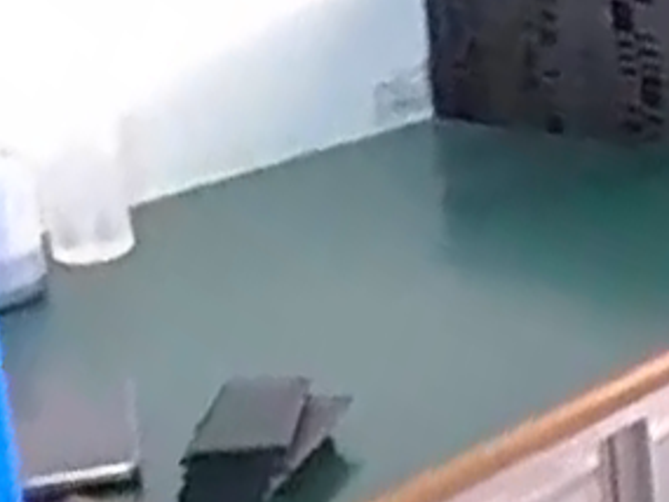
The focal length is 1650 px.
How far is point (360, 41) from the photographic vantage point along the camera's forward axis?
1.621 meters

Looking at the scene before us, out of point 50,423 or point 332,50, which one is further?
point 332,50

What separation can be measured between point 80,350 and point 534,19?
50.1 centimetres

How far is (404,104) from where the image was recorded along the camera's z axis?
1572 mm

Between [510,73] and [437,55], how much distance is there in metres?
0.085

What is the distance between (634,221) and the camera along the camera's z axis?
1414 mm

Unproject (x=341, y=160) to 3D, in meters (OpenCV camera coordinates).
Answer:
(0.006, -0.080, 1.457)

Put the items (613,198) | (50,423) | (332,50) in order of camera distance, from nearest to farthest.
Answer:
(50,423) → (613,198) → (332,50)

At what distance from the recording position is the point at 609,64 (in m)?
1.340

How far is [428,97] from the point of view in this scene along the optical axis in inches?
60.55

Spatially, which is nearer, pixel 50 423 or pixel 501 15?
pixel 50 423

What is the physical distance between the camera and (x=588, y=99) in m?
1.377

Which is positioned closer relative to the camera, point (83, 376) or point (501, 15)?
point (83, 376)

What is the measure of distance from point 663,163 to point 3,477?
2.459ft

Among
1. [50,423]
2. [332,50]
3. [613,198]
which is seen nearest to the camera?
[50,423]

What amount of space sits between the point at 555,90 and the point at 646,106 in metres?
0.109

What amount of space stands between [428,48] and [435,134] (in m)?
0.085

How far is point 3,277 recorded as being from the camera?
109.4 cm

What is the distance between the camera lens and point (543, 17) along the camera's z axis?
1388 mm

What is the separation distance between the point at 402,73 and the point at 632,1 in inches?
12.80

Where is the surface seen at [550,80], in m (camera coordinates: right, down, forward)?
(0.185, -0.146, 1.414)

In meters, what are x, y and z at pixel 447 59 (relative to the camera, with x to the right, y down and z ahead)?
(0.102, -0.174, 1.499)

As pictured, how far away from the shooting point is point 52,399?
1.123 meters
